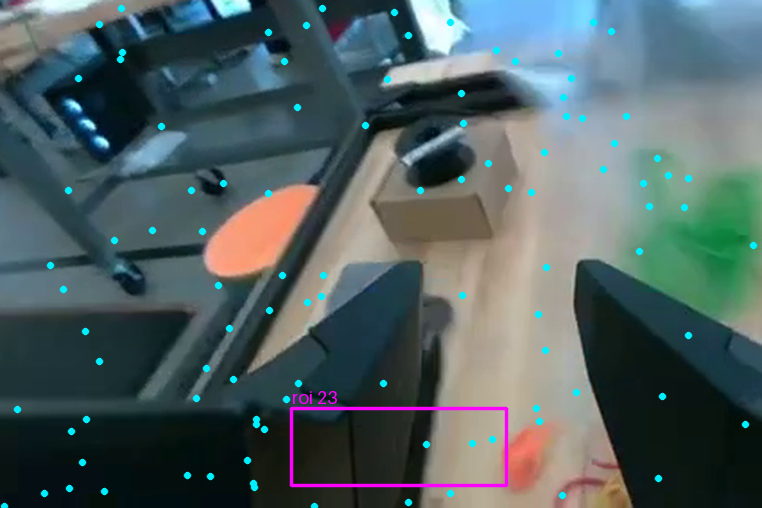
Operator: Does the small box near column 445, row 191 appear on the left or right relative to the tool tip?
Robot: left
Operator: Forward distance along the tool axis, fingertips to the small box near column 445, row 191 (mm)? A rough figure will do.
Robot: 378 millimeters
